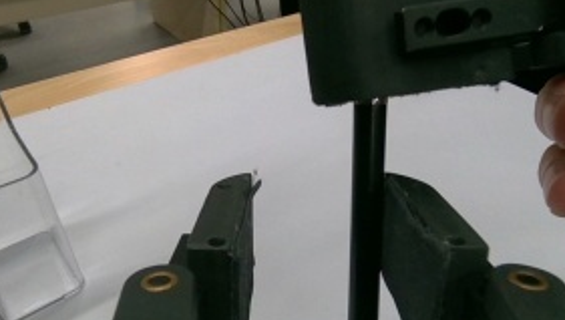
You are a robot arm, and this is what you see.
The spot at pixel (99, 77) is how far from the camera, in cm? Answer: Roughly 47.2 cm.
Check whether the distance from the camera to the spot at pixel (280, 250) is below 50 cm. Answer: yes
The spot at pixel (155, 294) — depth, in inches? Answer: Approximately 2.5 in.
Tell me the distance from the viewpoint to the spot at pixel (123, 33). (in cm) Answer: About 199.6 cm from the camera.
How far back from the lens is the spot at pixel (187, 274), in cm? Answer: I'd say 6.9 cm.
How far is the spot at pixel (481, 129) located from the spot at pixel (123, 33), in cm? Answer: About 191.9 cm apart.
